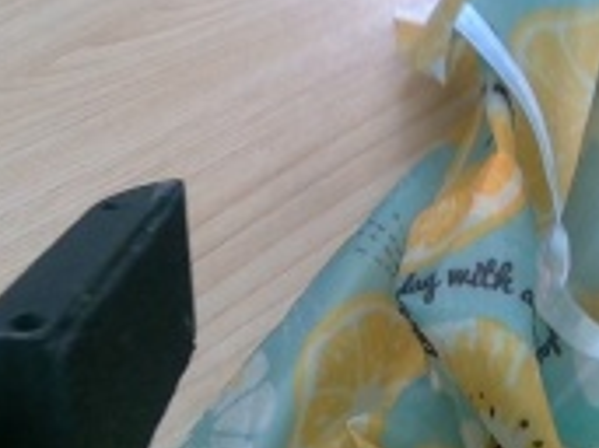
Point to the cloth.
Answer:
(460, 393)

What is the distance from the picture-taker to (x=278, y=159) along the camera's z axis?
9.45 inches

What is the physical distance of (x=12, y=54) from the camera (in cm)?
29.8

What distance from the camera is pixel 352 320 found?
175 mm

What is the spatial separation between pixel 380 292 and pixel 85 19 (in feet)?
0.611

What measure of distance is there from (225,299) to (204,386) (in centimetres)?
2.5

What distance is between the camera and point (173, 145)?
253mm

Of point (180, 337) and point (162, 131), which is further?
point (162, 131)

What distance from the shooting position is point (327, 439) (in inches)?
6.67

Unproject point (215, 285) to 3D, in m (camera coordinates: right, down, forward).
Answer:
(-0.023, 0.017, 0.218)

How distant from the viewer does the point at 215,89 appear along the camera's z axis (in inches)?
10.42

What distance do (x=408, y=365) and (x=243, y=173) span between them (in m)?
0.091

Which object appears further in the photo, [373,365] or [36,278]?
[373,365]

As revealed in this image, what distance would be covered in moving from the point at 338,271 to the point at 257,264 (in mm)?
41

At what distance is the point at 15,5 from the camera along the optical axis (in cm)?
31.6

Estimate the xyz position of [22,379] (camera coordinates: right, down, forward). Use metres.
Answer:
(-0.024, 0.013, 0.070)

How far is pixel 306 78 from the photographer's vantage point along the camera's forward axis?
25.8 cm

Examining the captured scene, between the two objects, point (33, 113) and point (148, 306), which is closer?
point (148, 306)
